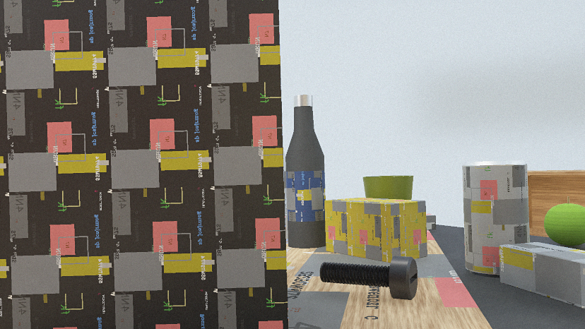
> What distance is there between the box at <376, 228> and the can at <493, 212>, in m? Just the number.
0.157
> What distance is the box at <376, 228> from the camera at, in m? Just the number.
0.644
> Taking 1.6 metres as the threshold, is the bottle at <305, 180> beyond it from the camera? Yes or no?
no
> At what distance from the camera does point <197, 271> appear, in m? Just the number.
0.322
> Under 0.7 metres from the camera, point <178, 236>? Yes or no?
yes
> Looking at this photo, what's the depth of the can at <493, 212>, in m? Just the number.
0.531
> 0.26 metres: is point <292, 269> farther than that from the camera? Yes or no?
yes
